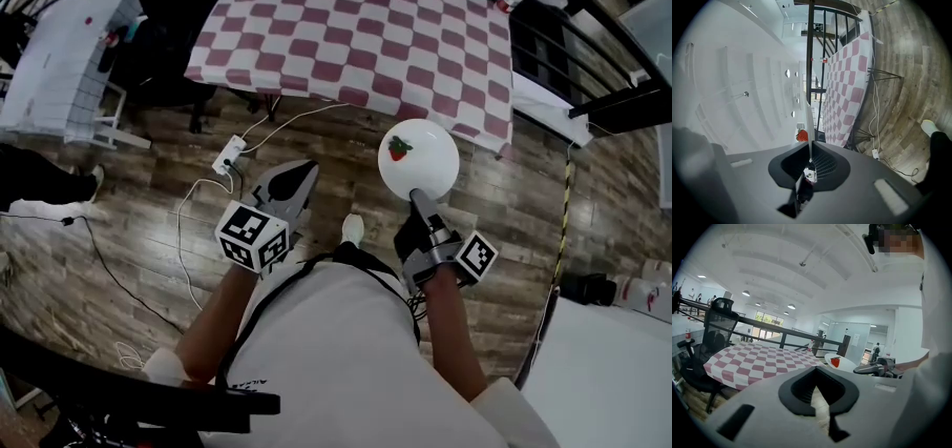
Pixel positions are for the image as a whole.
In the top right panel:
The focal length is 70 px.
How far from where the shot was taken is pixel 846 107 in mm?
453

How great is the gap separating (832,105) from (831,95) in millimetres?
120

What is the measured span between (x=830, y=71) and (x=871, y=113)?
98.4 centimetres

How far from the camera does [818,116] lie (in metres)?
1.343

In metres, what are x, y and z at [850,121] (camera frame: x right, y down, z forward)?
(0.283, 0.084, 0.455)

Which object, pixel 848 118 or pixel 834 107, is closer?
pixel 848 118

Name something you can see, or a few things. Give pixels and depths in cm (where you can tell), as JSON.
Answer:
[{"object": "strawberry", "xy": [801, 135], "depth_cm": 16.7}, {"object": "plate", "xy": [810, 126]}]

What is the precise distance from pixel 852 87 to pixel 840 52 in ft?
1.211

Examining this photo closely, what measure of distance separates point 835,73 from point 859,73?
360 mm

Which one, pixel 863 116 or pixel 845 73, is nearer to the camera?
pixel 845 73

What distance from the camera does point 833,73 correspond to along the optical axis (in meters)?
0.660

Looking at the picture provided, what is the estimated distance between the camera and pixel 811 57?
823 millimetres

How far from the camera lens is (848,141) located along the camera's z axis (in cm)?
135.0

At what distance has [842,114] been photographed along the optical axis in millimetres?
507

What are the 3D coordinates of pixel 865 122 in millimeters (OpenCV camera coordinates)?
(1010, 235, 1083)

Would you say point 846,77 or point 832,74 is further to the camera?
point 832,74

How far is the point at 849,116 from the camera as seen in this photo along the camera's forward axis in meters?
0.441

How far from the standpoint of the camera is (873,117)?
2.911ft
